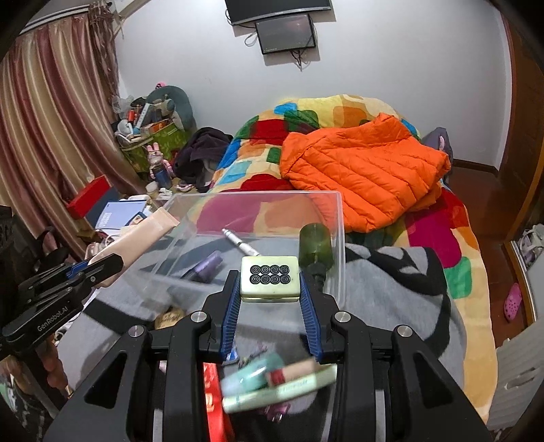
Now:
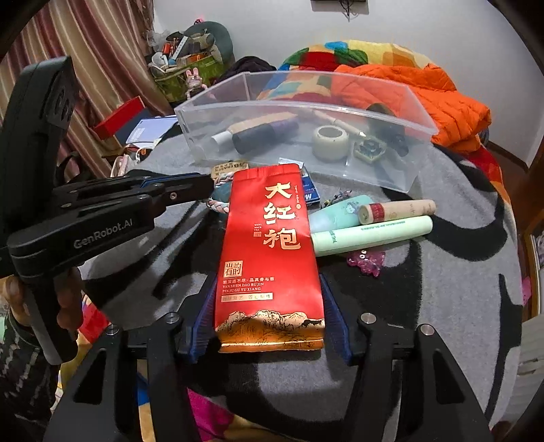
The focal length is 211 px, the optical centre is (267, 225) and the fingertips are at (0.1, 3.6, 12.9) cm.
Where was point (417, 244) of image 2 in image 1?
[328, 388]
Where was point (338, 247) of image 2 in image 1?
[243, 408]
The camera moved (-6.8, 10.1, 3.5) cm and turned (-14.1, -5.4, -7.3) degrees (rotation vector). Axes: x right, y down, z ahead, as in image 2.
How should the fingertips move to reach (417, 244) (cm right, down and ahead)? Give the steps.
Same point in image 1: (328, 388)
Lens distortion: too large to triangulate
Depth ≈ 13.5 cm
Right of the camera ≈ 11.9 cm
Down from the camera ≈ 1.5 cm
Offset = (right, down, depth) − fingertips = (11.9, 1.5, 13.5) − (0.1, 3.6, 12.9) = (11.8, -2.1, 0.6) cm
Between the fingers? no
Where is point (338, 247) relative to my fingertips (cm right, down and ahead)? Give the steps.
Same point in image 1: (243, 408)
Lens distortion: too large to triangulate
Depth ≈ 12.6 cm
Right of the camera ≈ 4.5 cm
Down from the camera ≈ 1.3 cm
Offset = (right, down, depth) − fingertips = (4.5, 1.3, 12.6) − (0.1, 3.6, 12.9) = (4.4, -2.3, -0.3) cm
Between the fingers? no
